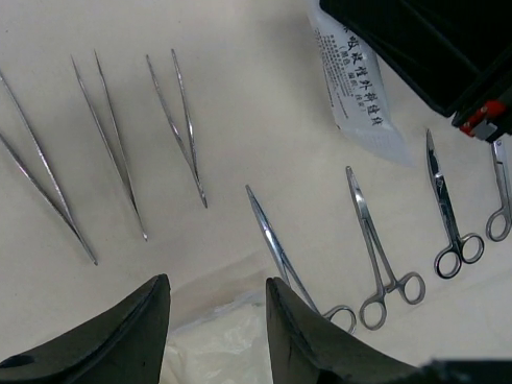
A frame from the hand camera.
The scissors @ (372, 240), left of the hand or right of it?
Right

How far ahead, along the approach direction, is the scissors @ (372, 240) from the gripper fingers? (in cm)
About 12.9 cm

